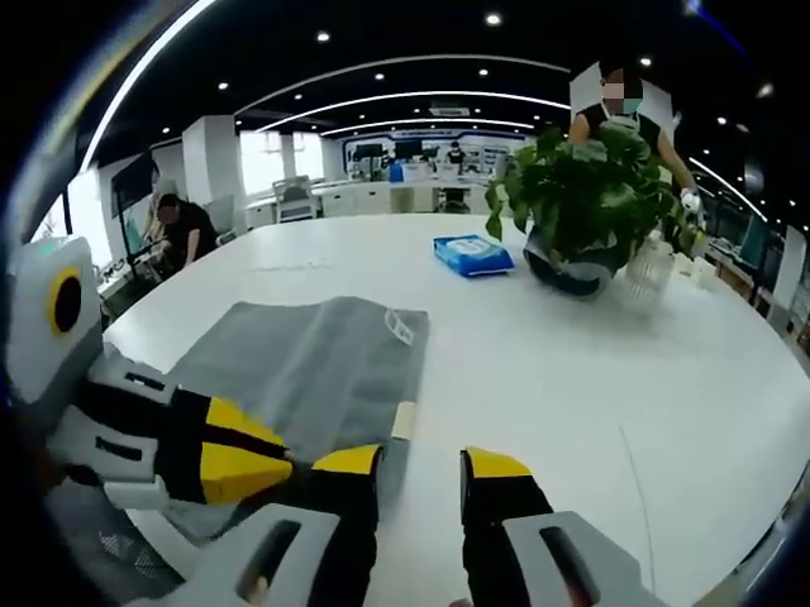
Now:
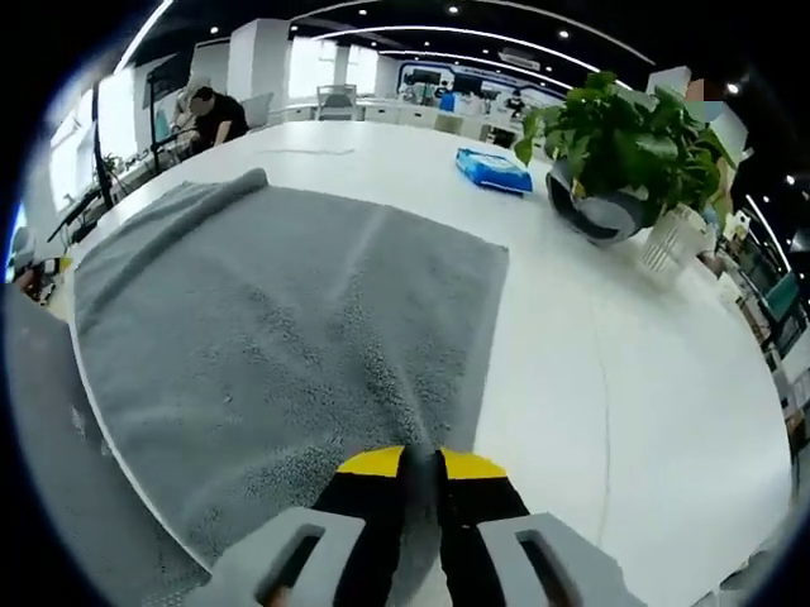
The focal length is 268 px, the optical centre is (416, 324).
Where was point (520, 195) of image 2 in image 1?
[504, 274]
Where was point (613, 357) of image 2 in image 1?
[625, 408]
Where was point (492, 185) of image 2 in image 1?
[479, 273]
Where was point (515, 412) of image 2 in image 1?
[567, 487]
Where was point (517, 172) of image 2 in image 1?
[495, 252]
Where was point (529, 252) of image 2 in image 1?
[533, 339]
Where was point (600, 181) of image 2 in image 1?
[574, 244]
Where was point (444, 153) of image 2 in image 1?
[420, 244]
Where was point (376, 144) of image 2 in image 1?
[354, 248]
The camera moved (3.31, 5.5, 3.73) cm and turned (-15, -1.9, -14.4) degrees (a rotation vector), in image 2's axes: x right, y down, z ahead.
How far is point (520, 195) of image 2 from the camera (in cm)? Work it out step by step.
Same point in image 1: (504, 274)
Lens distortion: too large to triangulate
Depth ≈ 41.0 cm
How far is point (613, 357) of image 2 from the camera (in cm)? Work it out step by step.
Same point in image 1: (625, 408)
Lens distortion: too large to triangulate
Depth ≈ 18.2 cm
